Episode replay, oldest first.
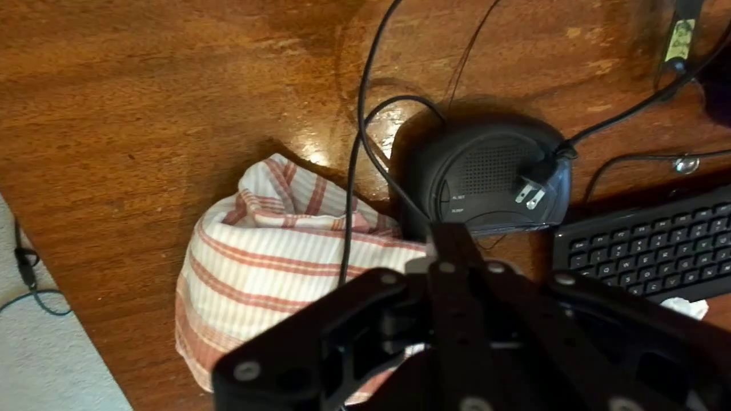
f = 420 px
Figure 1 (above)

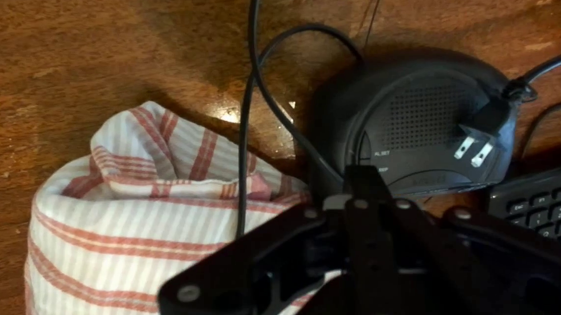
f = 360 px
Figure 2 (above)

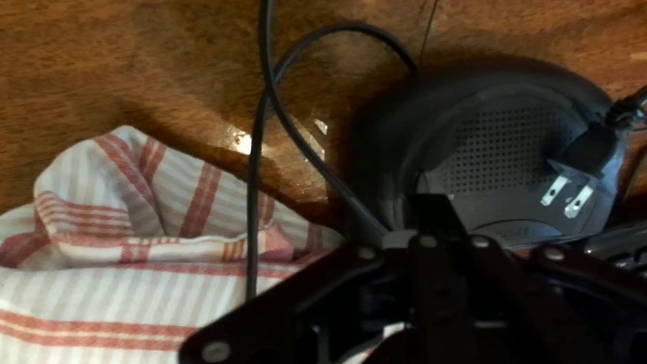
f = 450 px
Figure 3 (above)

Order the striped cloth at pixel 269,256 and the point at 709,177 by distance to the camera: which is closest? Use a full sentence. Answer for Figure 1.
Of the striped cloth at pixel 269,256 and the point at 709,177, the shallower in depth is the striped cloth at pixel 269,256.
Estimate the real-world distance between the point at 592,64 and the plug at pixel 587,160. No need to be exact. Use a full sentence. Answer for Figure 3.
The point at 592,64 and the plug at pixel 587,160 are 3 inches apart.
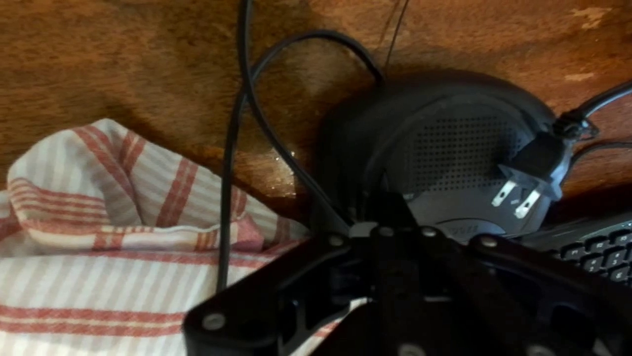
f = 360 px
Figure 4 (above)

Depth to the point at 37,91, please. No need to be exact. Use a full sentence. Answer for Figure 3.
The point at 37,91 sits 8 inches from the camera.
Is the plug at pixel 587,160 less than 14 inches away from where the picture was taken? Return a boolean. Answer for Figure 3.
true
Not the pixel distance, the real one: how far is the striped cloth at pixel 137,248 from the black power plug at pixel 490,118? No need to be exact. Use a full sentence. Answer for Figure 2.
The striped cloth at pixel 137,248 and the black power plug at pixel 490,118 sit about 8 inches from each other.
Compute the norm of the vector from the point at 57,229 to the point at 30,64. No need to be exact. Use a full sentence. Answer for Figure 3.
Going straight from the point at 57,229 to the point at 30,64 covers 3 inches.
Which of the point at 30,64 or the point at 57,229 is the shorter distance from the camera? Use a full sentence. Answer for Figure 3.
Looking at the point at 30,64 and the point at 57,229, the camera sits closer to the point at 57,229.
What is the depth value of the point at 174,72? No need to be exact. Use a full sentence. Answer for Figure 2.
From where the picture was taken, the point at 174,72 is about 9 inches away.
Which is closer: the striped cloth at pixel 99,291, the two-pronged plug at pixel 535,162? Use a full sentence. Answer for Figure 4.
The striped cloth at pixel 99,291 and the two-pronged plug at pixel 535,162 differ in depth, and the closer of them is the striped cloth.
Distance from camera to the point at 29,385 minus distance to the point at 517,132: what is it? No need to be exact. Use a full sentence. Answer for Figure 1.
The distance from the camera to the point at 29,385 minus the distance to the point at 517,132 comes out to 42 inches.
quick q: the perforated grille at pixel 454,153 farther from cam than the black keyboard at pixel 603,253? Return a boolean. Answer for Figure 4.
false
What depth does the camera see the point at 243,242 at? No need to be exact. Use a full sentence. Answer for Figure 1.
The point at 243,242 is at a depth of 11 inches.
